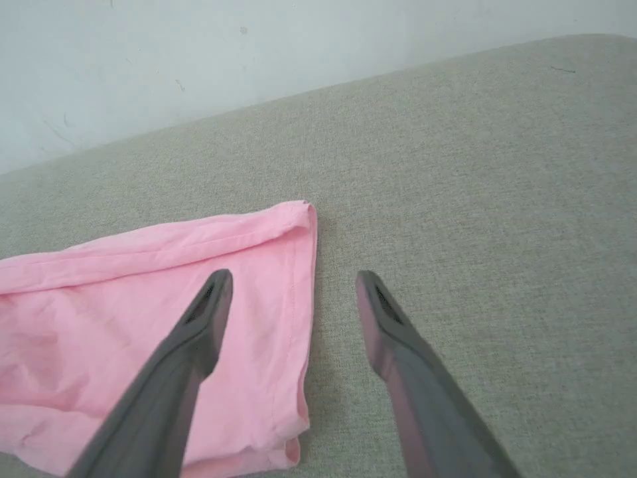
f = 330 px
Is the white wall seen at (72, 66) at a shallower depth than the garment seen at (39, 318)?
No.

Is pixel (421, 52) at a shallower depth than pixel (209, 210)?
No.

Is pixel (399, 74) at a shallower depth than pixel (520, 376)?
No.

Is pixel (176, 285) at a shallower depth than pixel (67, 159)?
Yes.

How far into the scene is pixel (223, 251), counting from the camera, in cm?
22.5

